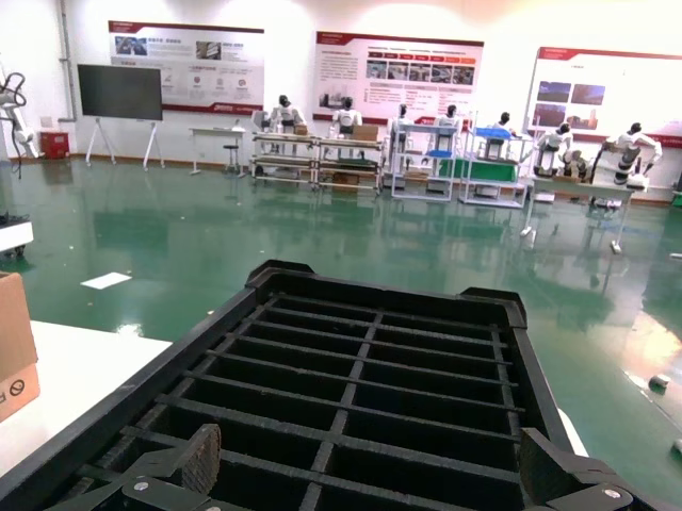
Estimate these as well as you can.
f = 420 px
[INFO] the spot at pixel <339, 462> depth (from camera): 30.9 centimeters.
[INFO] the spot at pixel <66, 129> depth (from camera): 698.2 centimeters.
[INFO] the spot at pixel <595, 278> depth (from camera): 343.9 centimeters.
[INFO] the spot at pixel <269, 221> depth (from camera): 437.4 centimeters.
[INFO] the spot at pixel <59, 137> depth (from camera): 679.7 centimeters.
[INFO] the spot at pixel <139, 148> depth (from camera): 699.4 centimeters.
